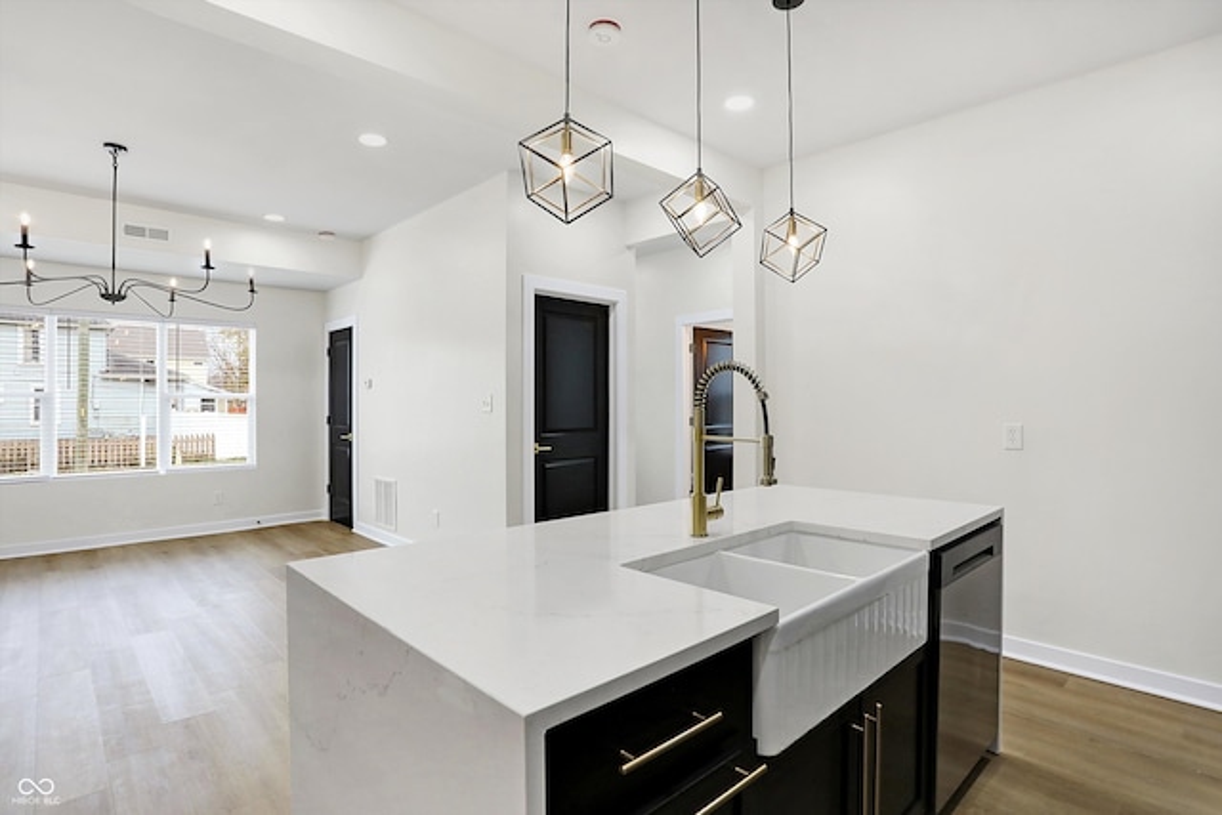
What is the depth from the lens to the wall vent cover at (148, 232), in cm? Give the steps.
Opposite edges: (121, 229), (169, 235)
True span across the view ≈ 37.2 cm
Span in the image = √((169 - 121)² + (235 - 229)²) = 48 px
Focal length ≈ 640 px
Depth = focal length × true span / span in the image = 640 × 37.2 / 48 = 496.0 cm
